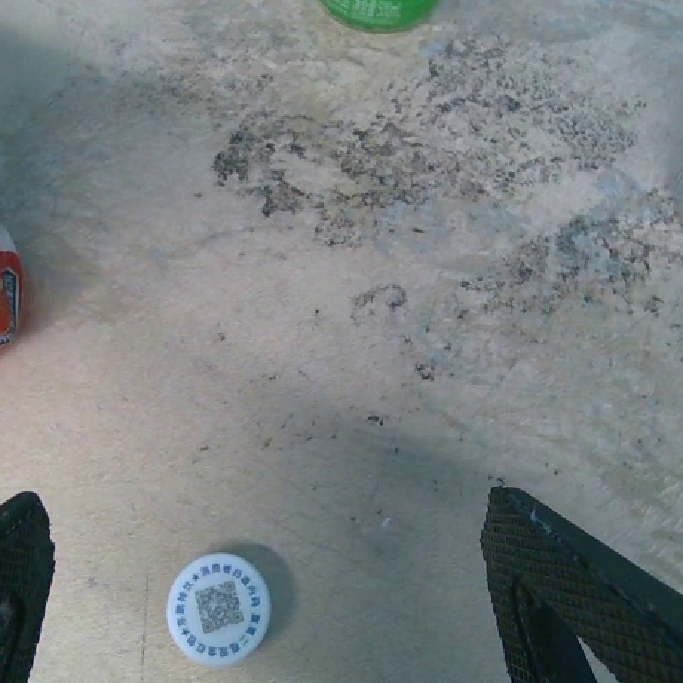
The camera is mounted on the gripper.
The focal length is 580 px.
To push the white cap at (220,602) away from the green bottle at (379,0), should I put my hand on the right or left side of the white cap at (220,602), as seen from the camera?
Right.
From the camera's view, to sweep the green bottle at (379,0) away from the gripper, do you sweep to the left?
No.
Adding atmospheric haze in post, where far objects fade toward gray, which of the green bottle at (379,0) or the white cap at (220,602) would fade more toward gray?
The green bottle.
